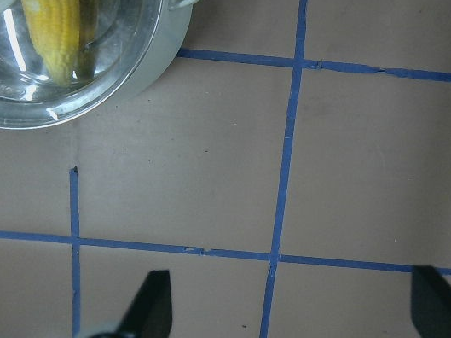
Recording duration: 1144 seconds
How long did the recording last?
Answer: The recording lasted 1144 seconds.
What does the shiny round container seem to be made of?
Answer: It seems to be made of metal.
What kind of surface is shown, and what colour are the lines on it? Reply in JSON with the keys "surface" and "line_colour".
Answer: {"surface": "tiled", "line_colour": "blue"}
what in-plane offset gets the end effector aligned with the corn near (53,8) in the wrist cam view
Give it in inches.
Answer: 7.3 in to the left, 5.6 in up
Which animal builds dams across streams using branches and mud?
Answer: The beaver
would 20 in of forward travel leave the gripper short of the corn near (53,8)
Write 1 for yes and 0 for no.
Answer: 0
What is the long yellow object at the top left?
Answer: It looks like an ear of corn.
